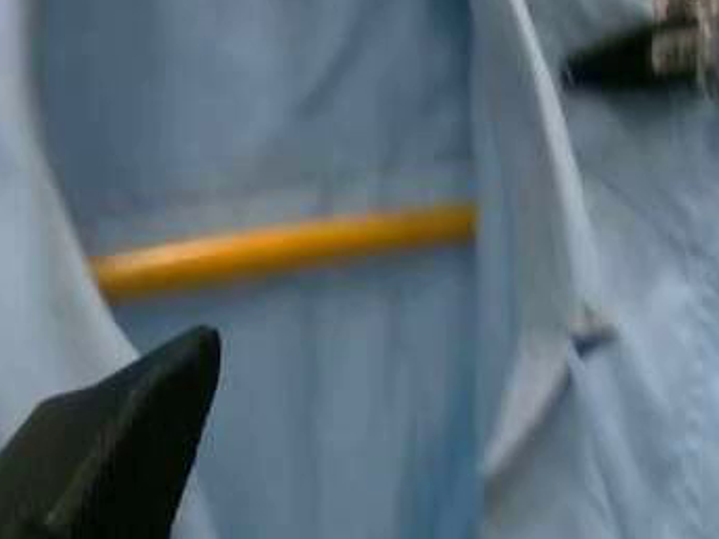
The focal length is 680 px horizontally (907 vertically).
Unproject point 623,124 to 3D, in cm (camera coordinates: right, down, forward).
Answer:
(11.7, -4.8, 29.6)

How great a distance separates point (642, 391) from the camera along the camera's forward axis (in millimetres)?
263

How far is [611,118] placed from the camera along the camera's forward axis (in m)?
0.296

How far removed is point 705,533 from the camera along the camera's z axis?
0.843ft

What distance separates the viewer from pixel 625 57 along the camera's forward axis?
289 millimetres

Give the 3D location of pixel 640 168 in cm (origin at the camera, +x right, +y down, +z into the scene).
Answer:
(12.4, -3.3, 29.3)

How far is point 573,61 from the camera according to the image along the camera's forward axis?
0.294 metres

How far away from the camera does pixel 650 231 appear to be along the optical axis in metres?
0.288

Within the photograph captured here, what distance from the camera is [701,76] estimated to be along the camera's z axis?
28.8cm

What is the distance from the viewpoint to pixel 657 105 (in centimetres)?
29.9

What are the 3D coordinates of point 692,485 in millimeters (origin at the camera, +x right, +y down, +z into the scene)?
(136, 66, 260)

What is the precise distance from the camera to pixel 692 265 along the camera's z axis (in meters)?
0.285
